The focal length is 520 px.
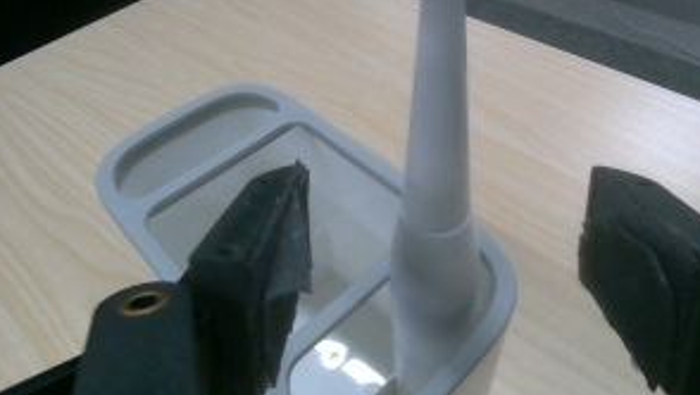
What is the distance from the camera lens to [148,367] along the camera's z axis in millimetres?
58

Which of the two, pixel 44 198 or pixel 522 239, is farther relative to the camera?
pixel 44 198

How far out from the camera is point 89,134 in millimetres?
387

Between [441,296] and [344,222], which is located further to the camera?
[344,222]

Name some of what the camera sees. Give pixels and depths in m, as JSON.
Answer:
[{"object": "white toothbrush", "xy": [436, 155], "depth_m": 0.100}, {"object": "pale grey holder", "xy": [175, 132], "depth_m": 0.209}]

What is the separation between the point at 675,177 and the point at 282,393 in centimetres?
27.5

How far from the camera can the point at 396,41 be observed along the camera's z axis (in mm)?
421

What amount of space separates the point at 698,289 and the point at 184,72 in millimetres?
417

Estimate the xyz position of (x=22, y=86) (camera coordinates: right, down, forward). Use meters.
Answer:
(-0.263, -0.090, 0.438)

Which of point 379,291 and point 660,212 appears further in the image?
point 379,291

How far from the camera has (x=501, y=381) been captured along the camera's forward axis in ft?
0.78

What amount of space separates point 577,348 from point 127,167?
211mm

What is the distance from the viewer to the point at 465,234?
0.400 feet

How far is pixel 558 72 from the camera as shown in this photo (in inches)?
14.66

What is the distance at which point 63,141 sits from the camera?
38.5 cm

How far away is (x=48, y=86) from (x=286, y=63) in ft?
0.63

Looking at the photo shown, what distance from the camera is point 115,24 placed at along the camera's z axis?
0.49 metres

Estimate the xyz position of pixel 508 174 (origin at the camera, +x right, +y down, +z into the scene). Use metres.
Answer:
(0.099, -0.014, 0.315)
